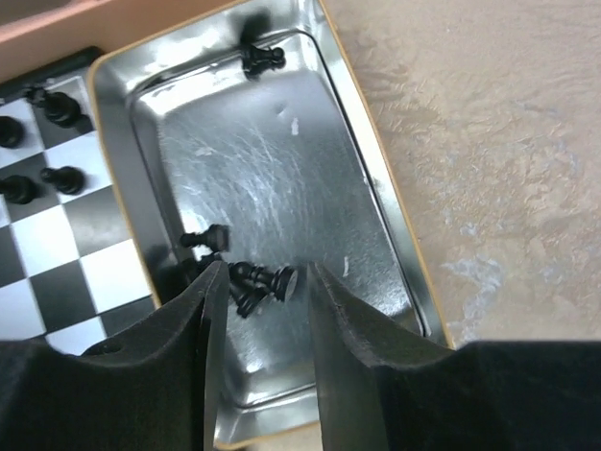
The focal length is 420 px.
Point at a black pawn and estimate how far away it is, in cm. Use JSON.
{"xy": [67, 179], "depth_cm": 21.9}
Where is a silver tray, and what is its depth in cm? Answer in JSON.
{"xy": [239, 153], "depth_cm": 23.4}
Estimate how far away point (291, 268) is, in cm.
21.6
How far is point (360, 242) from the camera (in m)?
0.225
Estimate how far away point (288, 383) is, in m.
0.225
